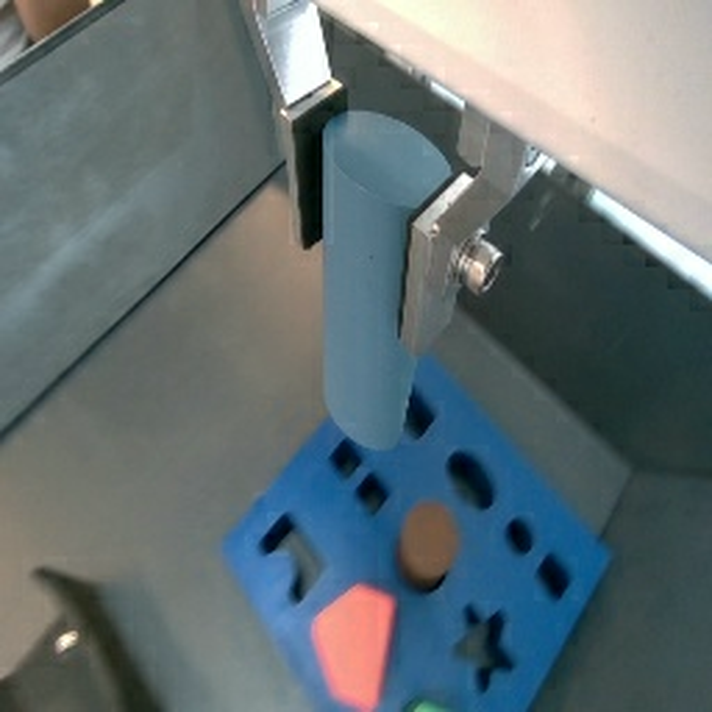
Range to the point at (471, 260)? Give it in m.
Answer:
0.109 m
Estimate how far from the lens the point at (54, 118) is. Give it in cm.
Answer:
45.9 cm
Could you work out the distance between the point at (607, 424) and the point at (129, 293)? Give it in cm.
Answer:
52.6 cm
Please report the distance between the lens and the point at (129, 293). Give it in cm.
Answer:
50.2 cm
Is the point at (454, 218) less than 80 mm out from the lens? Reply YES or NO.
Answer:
NO
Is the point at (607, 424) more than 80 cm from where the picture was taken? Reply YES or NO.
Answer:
NO
